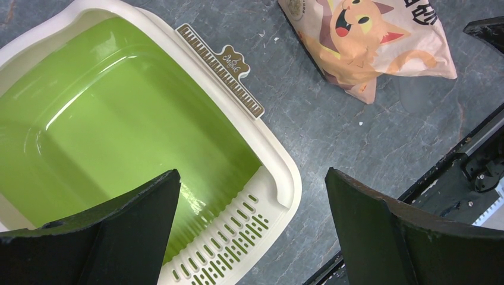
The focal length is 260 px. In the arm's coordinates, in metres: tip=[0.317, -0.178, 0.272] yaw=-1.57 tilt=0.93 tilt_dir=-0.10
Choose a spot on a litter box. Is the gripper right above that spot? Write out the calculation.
Litter box: pixel (128, 104)
Going straight down, the gripper lands at: (231, 162)
Offset right in the image ≈ -0.154 m
Offset up in the image ≈ 0.088 m
Image right, in the arm's axes = (cos(yaw), sin(yaw)) = (cos(-1.57), sin(-1.57)) = (0.001, -1.000)
Image up, in the arm's axes = (-sin(yaw), cos(yaw)) = (1.000, 0.001)
Move = offset right · image right + offset up · image up = -0.154 · (0.001, -1.000) + 0.088 · (1.000, 0.001) = (0.088, 0.154) m
Goal = tip + move = (0.317, -0.178) + (0.088, 0.154) = (0.405, -0.024) m
Length of the move = √(0.088² + 0.154²) = 0.177 m
Lined up (within 0.02 m)? 0.177 ≥ 0.02, so no
